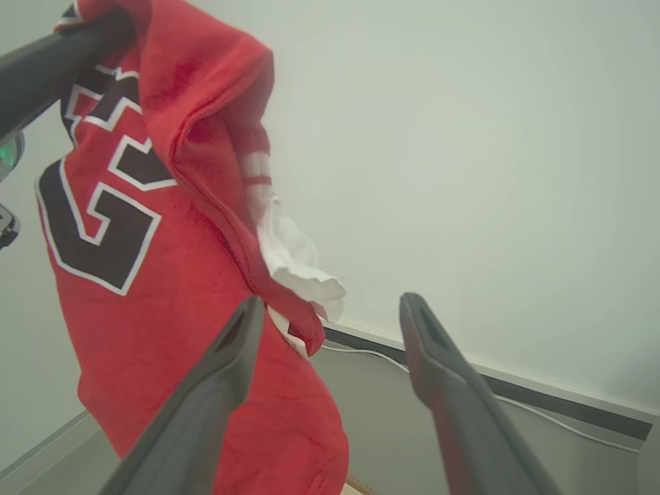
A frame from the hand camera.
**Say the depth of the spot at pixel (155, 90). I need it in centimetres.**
13.1 centimetres.

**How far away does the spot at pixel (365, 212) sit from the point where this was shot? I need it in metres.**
About 0.695 metres from the camera.

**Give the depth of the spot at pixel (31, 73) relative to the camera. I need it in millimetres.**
Somewhere near 141 millimetres.

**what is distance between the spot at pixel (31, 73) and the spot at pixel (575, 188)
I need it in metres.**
Looks like 0.580 metres.

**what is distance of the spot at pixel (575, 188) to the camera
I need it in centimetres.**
Roughly 47.9 centimetres.

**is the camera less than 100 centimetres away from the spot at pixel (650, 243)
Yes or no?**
Yes

